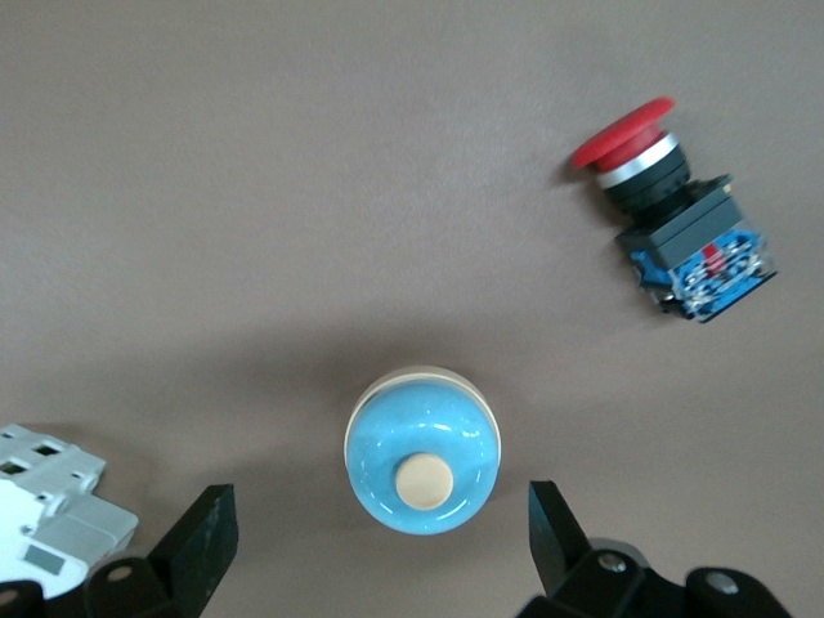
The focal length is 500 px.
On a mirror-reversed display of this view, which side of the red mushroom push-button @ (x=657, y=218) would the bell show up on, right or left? right
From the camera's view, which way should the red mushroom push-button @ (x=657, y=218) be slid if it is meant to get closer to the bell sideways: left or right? left
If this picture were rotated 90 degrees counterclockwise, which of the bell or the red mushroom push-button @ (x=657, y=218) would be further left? the red mushroom push-button
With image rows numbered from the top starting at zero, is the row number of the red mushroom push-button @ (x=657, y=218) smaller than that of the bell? yes
